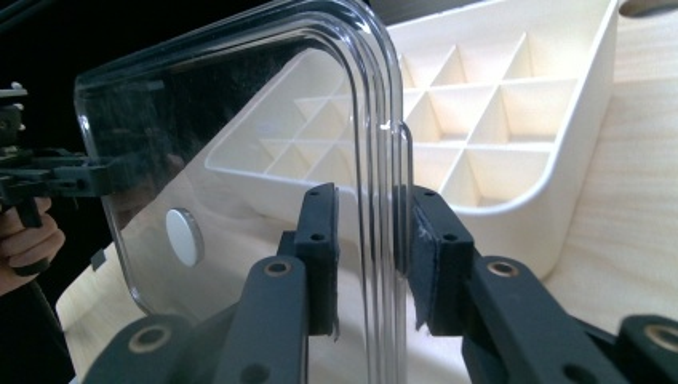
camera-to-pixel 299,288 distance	63 millimetres.
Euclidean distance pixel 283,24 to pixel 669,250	203 millimetres.
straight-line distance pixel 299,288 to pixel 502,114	235 millimetres.
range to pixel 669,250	167 millimetres.
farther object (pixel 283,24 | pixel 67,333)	Pixel 67,333.
